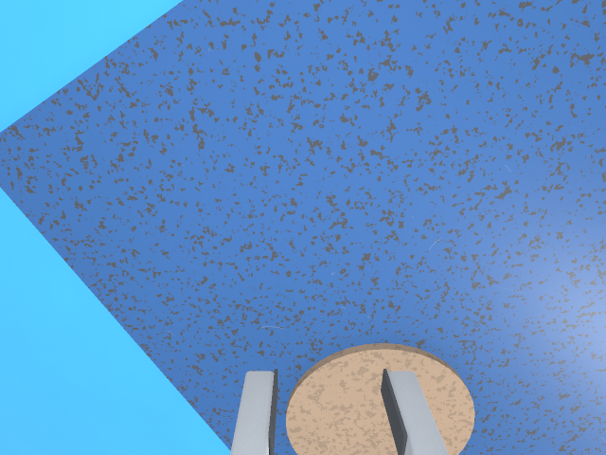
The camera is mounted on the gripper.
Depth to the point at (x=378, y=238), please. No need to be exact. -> 13 centimetres
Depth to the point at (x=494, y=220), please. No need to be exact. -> 13 centimetres
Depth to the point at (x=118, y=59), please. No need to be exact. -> 11 centimetres
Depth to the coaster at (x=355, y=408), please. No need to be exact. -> 16 centimetres
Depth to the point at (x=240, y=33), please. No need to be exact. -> 11 centimetres
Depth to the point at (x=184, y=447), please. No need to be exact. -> 18 centimetres
